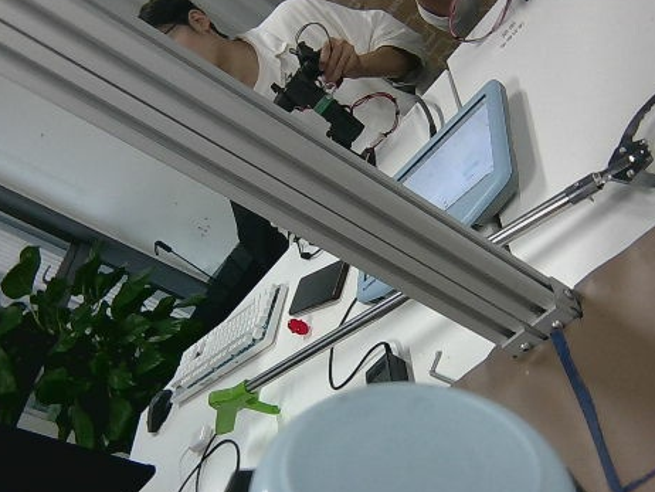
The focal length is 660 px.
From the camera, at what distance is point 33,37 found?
1.160 feet

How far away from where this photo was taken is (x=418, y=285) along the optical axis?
466mm

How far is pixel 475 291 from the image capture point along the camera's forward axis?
1.535 feet

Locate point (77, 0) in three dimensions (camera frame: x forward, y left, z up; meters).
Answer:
(0.351, 0.130, 0.128)

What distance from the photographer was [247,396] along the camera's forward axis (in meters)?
0.948

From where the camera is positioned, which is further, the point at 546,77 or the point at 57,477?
the point at 57,477

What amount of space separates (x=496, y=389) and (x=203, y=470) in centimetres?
79.1

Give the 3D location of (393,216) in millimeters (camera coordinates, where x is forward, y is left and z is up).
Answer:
(427, -43, 19)

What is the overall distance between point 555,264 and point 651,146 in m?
0.142

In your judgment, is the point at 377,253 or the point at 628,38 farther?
the point at 628,38

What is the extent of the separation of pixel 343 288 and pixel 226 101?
67.6cm

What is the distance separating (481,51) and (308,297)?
48.2cm

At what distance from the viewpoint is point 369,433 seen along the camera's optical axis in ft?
0.475

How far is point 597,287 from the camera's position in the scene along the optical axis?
19.05 inches

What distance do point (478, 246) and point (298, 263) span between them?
82.5 cm

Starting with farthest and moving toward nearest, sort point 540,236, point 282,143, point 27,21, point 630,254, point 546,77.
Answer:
point 546,77, point 540,236, point 630,254, point 282,143, point 27,21

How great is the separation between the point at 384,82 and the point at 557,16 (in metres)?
0.450

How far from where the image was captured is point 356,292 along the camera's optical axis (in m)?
0.997

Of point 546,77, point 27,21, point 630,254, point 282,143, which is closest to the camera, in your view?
point 27,21

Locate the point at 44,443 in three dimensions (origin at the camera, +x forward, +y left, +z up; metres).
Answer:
(0.891, 0.379, -0.265)

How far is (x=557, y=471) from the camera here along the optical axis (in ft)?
0.447

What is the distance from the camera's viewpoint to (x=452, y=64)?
42.67 inches

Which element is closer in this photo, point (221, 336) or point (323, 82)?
point (323, 82)
